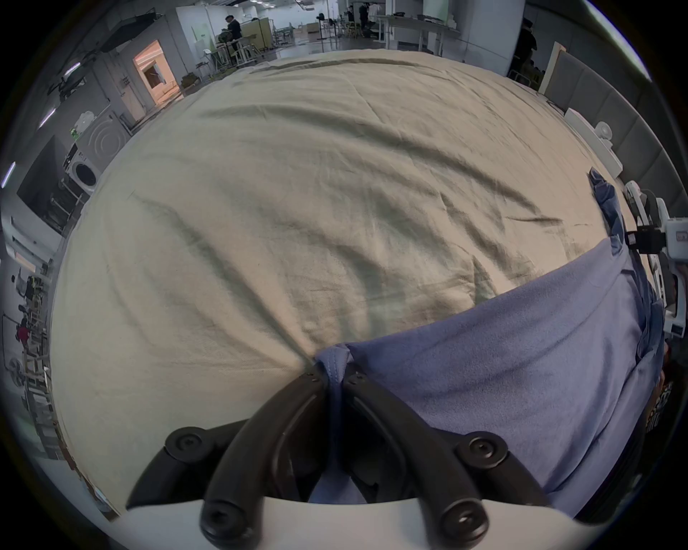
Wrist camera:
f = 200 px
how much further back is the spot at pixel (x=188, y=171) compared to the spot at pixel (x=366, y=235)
3.5 centimetres.
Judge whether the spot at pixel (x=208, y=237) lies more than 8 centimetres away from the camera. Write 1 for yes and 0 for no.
1
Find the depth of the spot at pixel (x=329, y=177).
13.6 centimetres.
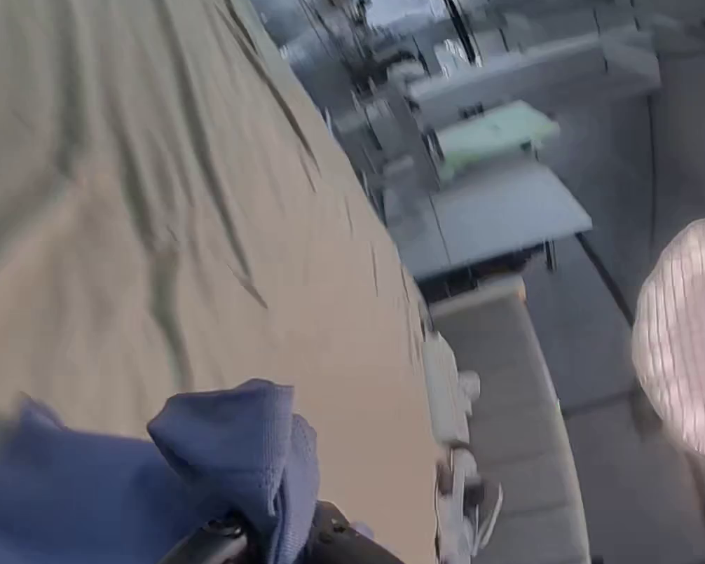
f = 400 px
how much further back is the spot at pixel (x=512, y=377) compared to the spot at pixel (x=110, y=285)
97.1 centimetres.
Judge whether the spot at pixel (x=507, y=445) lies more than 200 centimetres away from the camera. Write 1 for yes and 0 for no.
0
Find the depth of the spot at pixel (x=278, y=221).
50.0 centimetres.
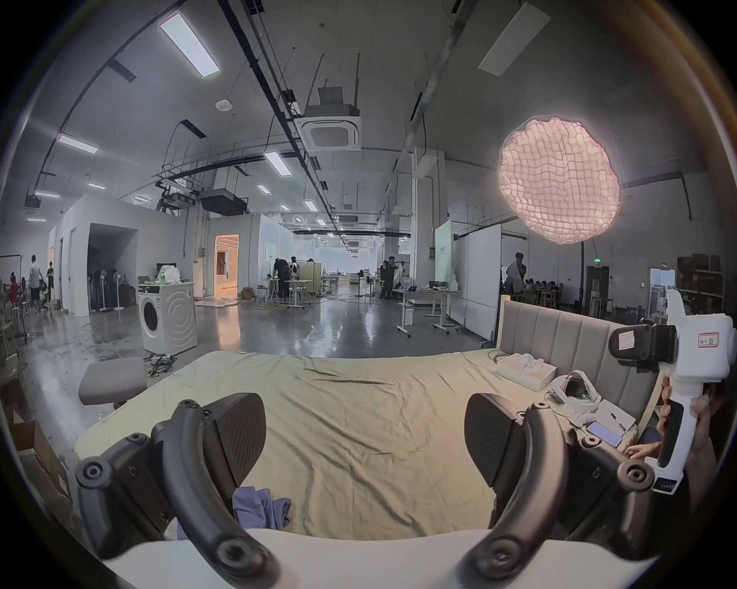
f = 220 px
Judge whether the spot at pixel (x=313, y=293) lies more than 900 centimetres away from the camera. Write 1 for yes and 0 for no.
0
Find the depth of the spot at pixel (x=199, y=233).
578.1 centimetres.
